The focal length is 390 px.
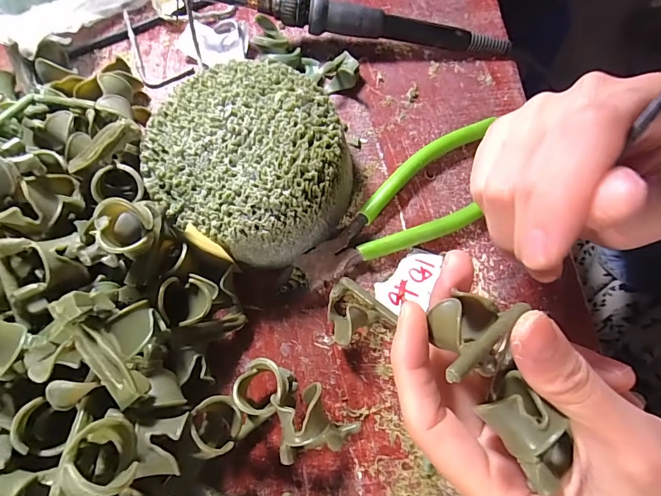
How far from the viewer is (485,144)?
17.2cm

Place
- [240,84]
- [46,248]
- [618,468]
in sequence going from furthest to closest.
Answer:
[240,84]
[46,248]
[618,468]

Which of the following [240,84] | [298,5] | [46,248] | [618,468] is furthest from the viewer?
[298,5]

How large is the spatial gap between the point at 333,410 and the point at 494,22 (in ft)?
0.885

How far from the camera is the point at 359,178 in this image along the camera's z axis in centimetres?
23.4

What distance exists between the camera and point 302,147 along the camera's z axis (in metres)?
0.190

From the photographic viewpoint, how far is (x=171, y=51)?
26.7cm

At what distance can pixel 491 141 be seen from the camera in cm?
16.9

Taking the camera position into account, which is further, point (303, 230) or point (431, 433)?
point (303, 230)

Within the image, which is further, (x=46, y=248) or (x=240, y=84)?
(x=240, y=84)

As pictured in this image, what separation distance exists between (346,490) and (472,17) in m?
0.300

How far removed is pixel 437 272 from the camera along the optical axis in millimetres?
212

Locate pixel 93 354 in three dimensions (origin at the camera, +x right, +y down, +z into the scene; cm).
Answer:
(-9.0, 4.0, 14.9)

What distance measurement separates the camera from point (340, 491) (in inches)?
7.27

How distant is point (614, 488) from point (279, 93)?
0.203 m

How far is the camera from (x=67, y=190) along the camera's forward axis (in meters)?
0.199

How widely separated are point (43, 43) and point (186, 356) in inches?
8.45

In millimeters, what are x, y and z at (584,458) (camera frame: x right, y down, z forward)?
(79, 65, 122)

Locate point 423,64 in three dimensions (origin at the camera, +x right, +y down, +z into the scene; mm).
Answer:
(61, -122, 260)

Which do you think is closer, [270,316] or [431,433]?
[431,433]

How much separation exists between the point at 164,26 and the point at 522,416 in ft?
1.015

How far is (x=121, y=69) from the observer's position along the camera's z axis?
0.793 feet

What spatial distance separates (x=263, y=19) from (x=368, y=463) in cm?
25.9
